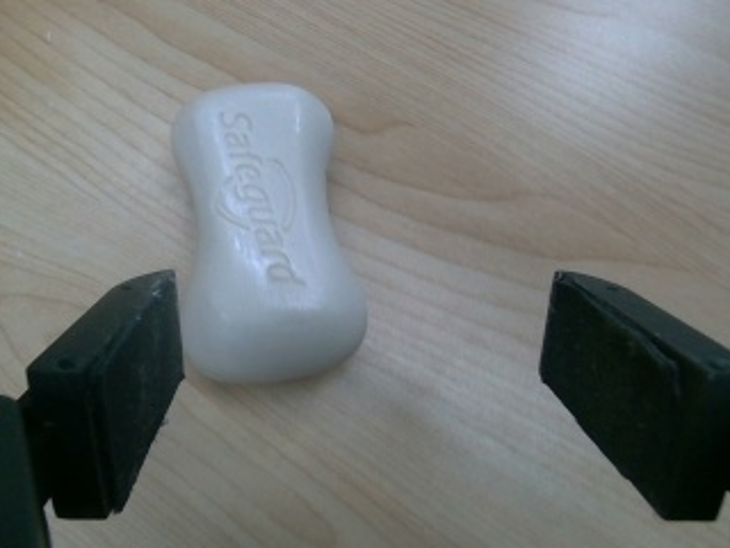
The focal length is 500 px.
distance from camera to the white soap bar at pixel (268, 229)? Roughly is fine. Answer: approx. 13cm
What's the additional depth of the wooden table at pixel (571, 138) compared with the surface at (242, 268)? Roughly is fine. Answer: approx. 6cm
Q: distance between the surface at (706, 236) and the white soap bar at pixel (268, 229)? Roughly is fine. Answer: approx. 15cm
